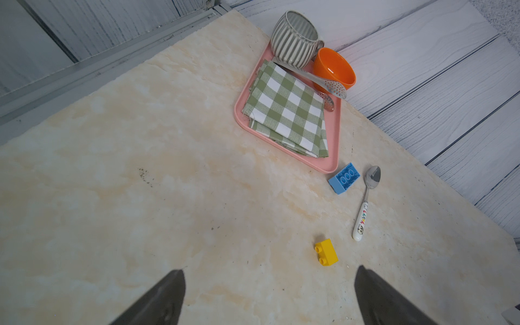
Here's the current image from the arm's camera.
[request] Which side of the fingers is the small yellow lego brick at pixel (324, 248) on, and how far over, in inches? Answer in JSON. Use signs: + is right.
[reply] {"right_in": 3.4}
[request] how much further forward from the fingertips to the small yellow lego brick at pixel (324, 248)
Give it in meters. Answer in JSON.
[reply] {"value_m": 0.131}
